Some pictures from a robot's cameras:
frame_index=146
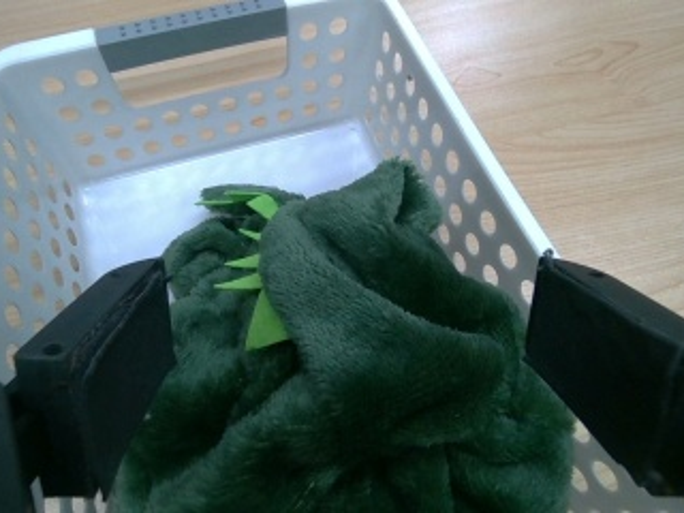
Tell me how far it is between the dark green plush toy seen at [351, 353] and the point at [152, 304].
roughly 4.5 centimetres

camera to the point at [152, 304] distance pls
The point at [152, 304] sits about 8.4 centimetres away.

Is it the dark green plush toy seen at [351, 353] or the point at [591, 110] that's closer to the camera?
The nearer one is the dark green plush toy seen at [351, 353].

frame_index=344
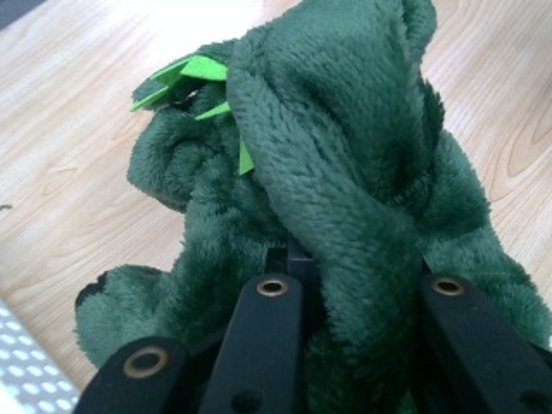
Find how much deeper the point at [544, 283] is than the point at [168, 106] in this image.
Roughly 11.8 centimetres.

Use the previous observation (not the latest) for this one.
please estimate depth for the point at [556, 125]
27.4 centimetres, roughly.

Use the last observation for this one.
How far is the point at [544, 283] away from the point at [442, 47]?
Best guess: 21.9 centimetres.

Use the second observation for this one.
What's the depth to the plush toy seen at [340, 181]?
The camera is 7.7 centimetres from the plush toy seen at [340, 181].

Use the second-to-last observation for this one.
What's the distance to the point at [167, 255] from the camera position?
I'd estimate 18.4 centimetres.

